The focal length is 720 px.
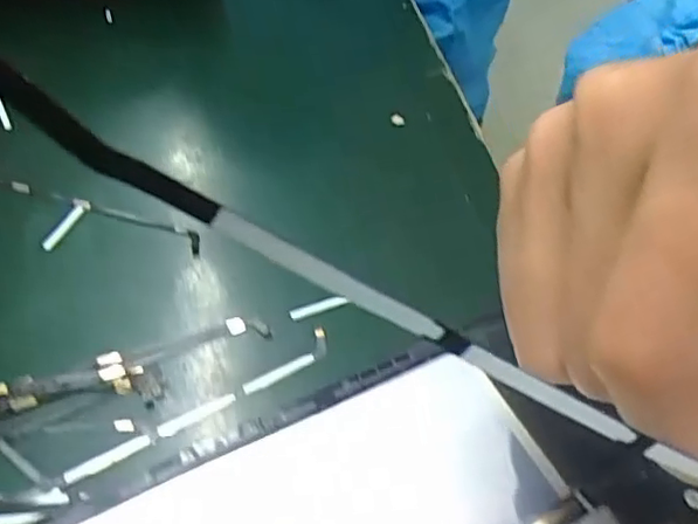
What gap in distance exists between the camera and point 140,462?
0.909 ft

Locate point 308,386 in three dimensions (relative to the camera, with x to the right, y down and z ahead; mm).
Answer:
(-17, 52, 301)

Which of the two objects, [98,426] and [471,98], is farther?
[471,98]

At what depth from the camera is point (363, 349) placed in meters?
0.31

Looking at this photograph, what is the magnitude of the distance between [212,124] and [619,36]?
49.3 centimetres

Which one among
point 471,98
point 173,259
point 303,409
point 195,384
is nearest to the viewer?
point 303,409

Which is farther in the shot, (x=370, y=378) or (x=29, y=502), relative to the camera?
(x=29, y=502)

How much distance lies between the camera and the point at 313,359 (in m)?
0.31

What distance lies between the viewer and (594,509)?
0.18m

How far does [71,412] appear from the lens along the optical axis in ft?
0.95

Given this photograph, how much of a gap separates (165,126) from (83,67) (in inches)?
4.24

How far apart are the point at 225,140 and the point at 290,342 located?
1.287 ft

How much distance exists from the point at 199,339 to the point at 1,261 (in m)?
0.10

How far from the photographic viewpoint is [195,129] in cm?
64.6

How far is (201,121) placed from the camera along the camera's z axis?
639mm

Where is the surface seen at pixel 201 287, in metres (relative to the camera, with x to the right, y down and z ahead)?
(-0.066, 0.011, 0.327)

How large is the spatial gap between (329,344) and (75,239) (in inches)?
5.28

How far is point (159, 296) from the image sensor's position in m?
0.33

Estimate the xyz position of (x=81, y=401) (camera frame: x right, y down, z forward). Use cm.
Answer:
(-10.7, 5.6, 29.1)

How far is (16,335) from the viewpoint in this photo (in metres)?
0.31

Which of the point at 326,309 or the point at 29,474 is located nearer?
the point at 29,474

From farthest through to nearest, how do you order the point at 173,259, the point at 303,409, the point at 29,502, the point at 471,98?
the point at 471,98 → the point at 173,259 → the point at 29,502 → the point at 303,409

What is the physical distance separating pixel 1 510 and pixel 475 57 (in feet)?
2.46
